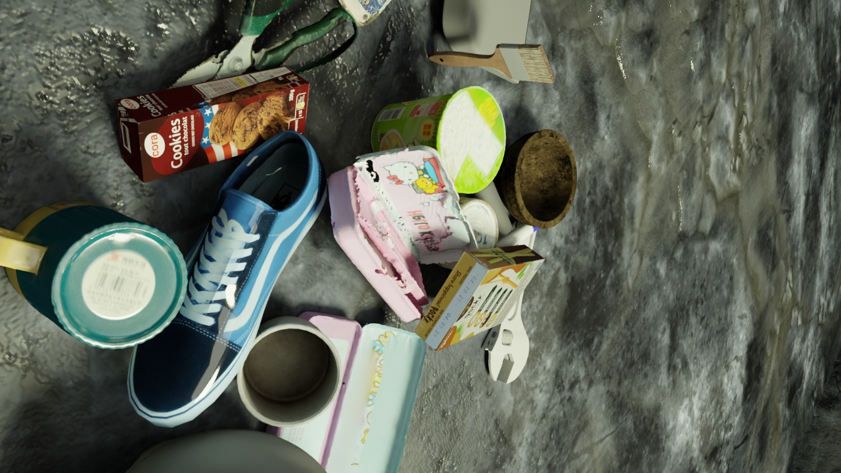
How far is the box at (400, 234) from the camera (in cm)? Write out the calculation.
Opposite edges: (329, 177), (422, 314)
Real span ≈ 15.4 cm
Apparent span = sqrt((422 - 329)^2 + (314 - 177)^2) = 166 px
Focal length ≈ 600 px
Distance from the camera = focal length * real span / apparent span = 600 * 15.4 / 166 = 55.7 cm
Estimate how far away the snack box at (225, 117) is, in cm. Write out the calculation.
Opposite edges: (119, 143), (308, 105)
Real span ≈ 14.9 cm
Apparent span = sqrt((308 - 119)^2 + (143 - 105)^2) = 193 px
Distance from the camera = focal length * real span / apparent span = 600 * 14.9 / 193 = 46.3 cm
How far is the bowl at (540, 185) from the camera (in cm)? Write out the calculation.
Opposite edges: (539, 130), (539, 228)
Real span ≈ 12.3 cm
Apparent span = 228 - 130 = 98 px
Distance from the camera = focal length * real span / apparent span = 600 * 12.3 / 98 = 75.3 cm
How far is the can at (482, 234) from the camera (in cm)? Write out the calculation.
Opposite edges: (473, 198), (451, 269)
Real span ≈ 8.6 cm
Apparent span = sqrt((473 - 451)^2 + (269 - 198)^2) = 74 px
Distance from the camera = focal length * real span / apparent span = 600 * 8.6 / 74 = 69.7 cm
